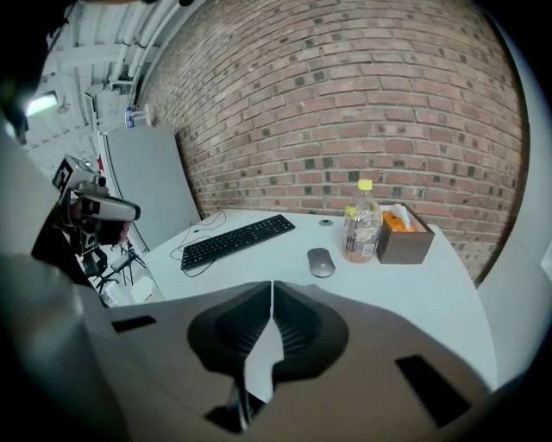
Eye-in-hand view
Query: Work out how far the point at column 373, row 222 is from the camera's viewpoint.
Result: 23.5 centimetres
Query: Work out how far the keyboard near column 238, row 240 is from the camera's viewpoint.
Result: 46.6 centimetres
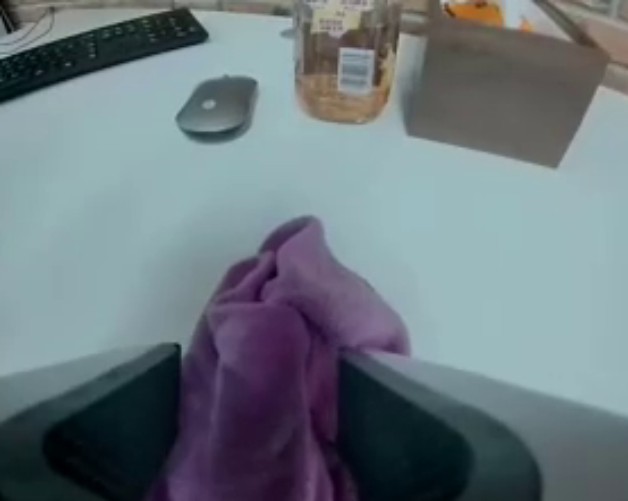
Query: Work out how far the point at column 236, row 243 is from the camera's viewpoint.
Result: 19.7 centimetres
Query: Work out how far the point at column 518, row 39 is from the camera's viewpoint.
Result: 18.4 centimetres
